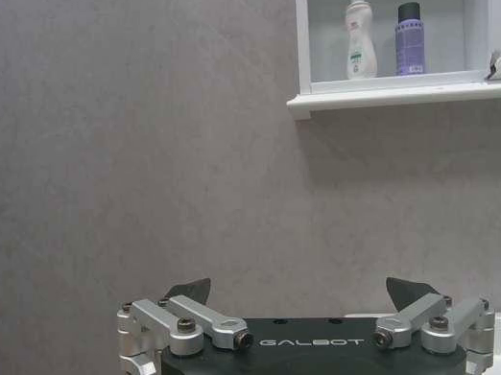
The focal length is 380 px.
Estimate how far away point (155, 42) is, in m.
0.708
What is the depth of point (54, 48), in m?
0.735
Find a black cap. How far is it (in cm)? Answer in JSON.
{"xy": [409, 11], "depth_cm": 59.1}
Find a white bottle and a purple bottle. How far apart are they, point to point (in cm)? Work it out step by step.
White bottle: at (362, 57), depth: about 58.0 cm
Purple bottle: at (409, 30), depth: about 58.9 cm
Difference across the image: about 9.0 cm
Depth difference = 58.9 - 58.0 = 0.9 cm
Straight-line distance = sqrt(difference across the image^2 + depth difference^2) = sqrt(9.0^2 + 0.9^2) = 9.0 cm
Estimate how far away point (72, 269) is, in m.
0.770
